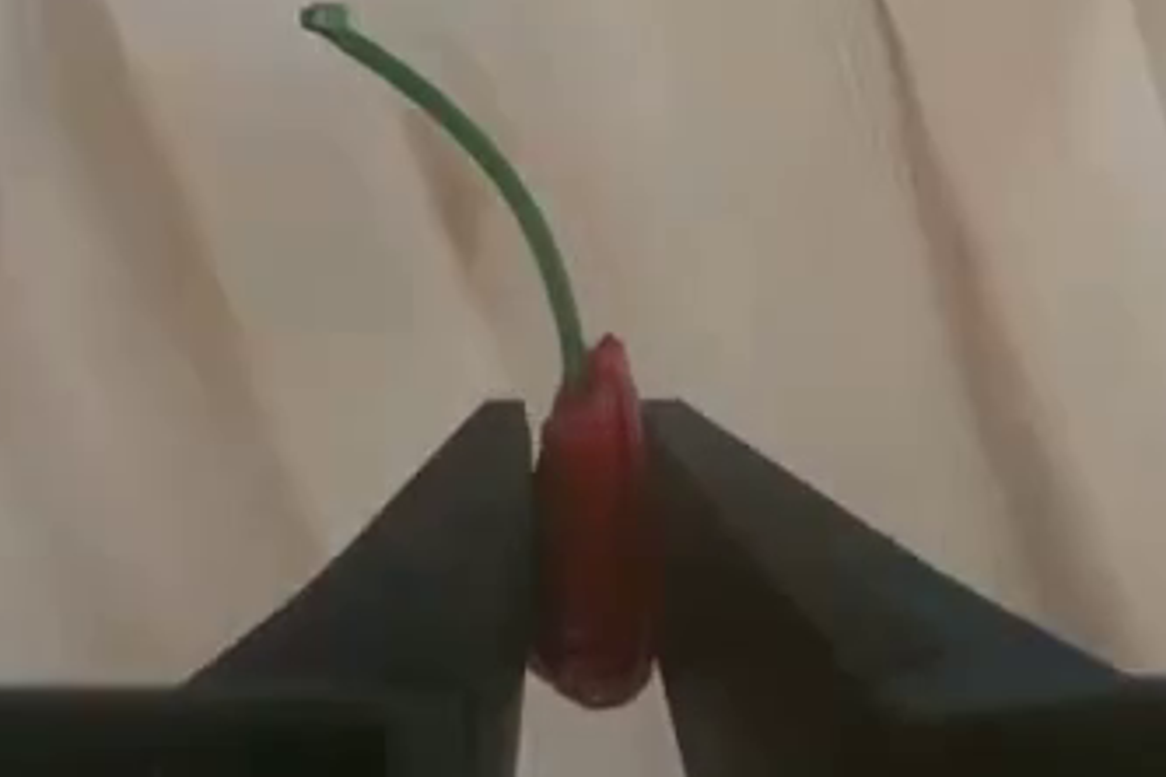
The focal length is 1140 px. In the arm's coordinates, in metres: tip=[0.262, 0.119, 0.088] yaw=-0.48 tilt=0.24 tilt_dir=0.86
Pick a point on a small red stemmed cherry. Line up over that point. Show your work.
Small red stemmed cherry: at (590, 558)
Spot straight below the gripper: (598, 433)
Error right in the image ≈ -0.003 m
Error up in the image ≈ -0.006 m
Image right, in the arm's axes = (cos(yaw), sin(yaw)) = (cos(-0.48), sin(-0.48)) = (0.887, -0.462)
Image up, in the arm's axes = (-sin(yaw), cos(yaw)) = (0.462, 0.887)
Move = error right × image right + error up × image up = -0.003 × (0.887, -0.462) + (-0.006) × (0.462, 0.887) = (-0.005, -0.004) m
New position = tip + move = (0.262, 0.119) + (-0.005, -0.004) = (0.257, 0.115) m
Length of the move = √((-0.005)² + (-0.004)²) = 0.006 m
Already lined up (within 0.02 m)? 0.006 < 0.02, so yes
